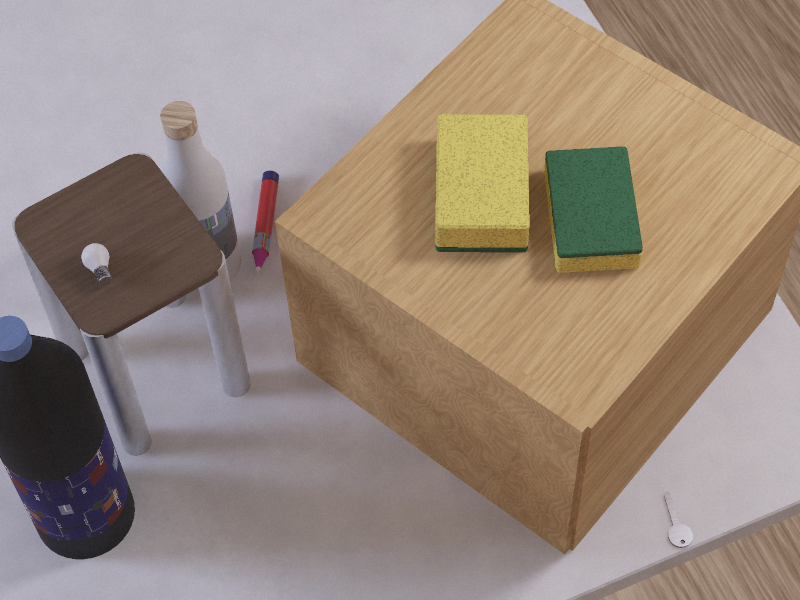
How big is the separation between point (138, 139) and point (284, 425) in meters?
0.368

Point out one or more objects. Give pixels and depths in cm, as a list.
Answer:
- sponge (592, 209): 133.4 cm
- marker (265, 217): 163.0 cm

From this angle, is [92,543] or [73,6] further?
[73,6]

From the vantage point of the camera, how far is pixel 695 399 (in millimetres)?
1522

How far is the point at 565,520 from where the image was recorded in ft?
4.589

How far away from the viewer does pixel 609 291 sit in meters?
1.325

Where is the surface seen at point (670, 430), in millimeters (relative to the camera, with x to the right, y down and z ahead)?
(244, 118, 1508)

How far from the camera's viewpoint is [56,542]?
1.438 meters

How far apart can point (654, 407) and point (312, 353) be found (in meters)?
0.319

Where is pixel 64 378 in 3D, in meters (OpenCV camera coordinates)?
(-0.254, 0.059, 1.266)

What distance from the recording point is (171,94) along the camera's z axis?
173.6 cm

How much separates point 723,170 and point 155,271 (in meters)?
0.475

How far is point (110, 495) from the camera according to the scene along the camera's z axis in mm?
1404

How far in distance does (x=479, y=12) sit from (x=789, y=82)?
110.2 centimetres

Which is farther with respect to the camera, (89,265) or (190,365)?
(190,365)

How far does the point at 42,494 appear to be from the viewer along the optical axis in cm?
135.2

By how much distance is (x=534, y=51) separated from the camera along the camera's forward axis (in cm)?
145.8
